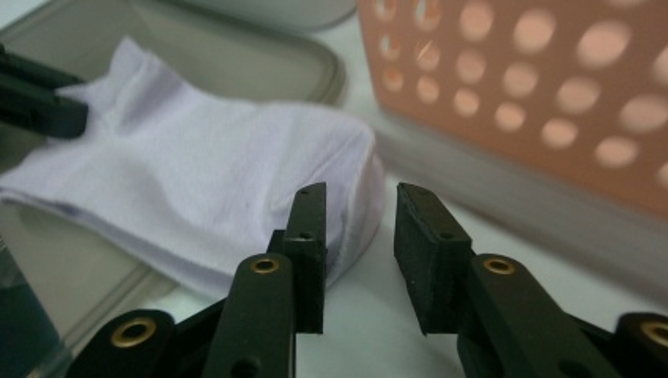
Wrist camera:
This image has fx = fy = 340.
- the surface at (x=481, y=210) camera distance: 4.7 inches
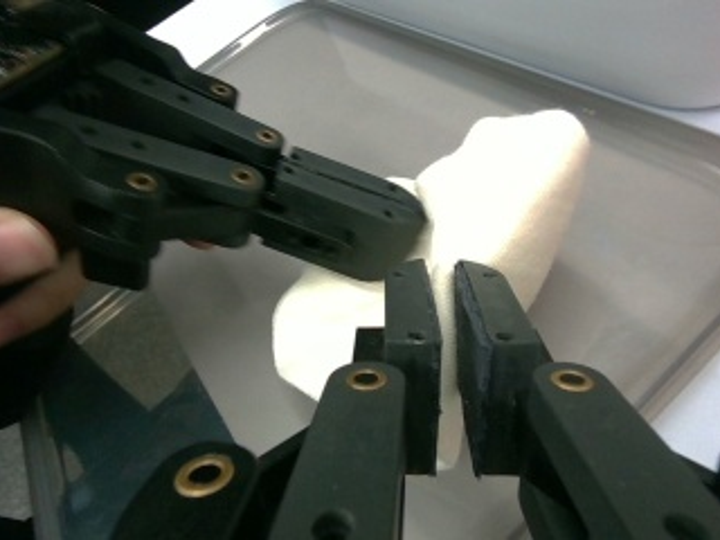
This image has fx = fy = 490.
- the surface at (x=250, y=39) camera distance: 12.6 inches
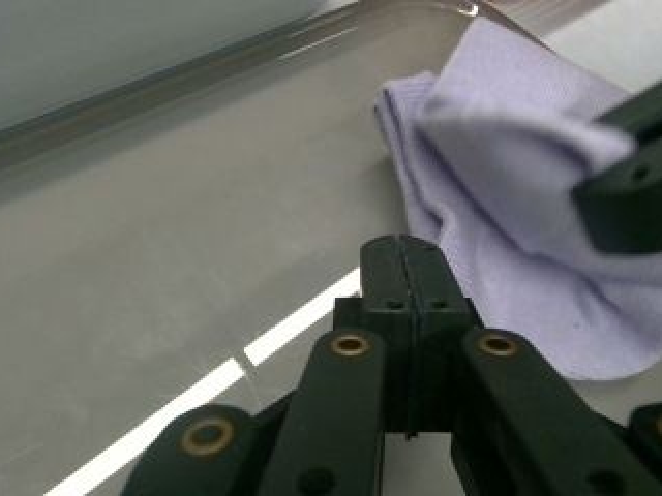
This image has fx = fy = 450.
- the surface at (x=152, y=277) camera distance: 4.6 inches
